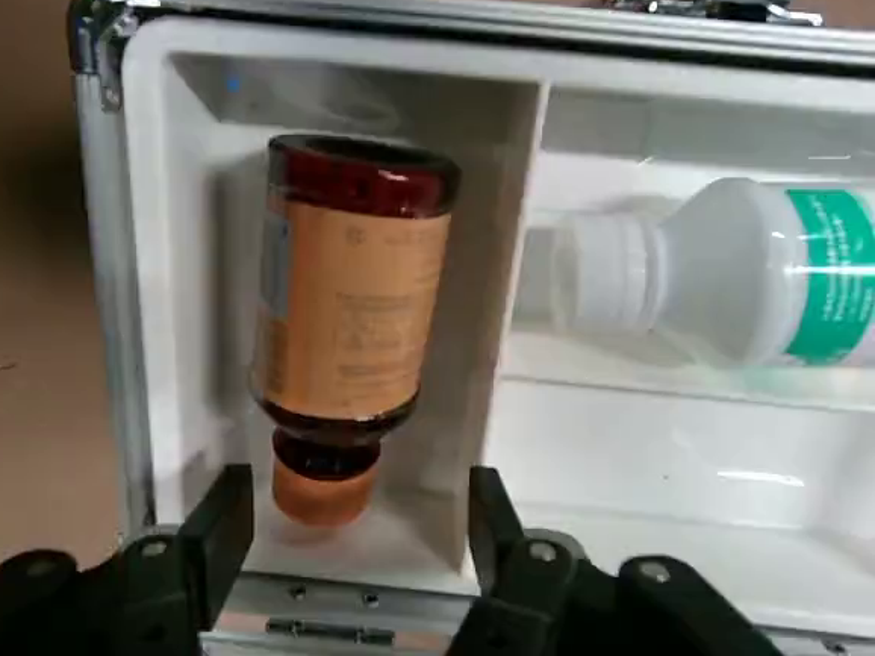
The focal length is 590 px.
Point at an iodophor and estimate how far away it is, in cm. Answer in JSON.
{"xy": [342, 326], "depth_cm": 12.8}
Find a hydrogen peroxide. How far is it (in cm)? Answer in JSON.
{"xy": [709, 297], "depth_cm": 12.6}
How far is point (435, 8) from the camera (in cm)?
10.9
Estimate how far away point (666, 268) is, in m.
0.13
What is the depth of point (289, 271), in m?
0.13
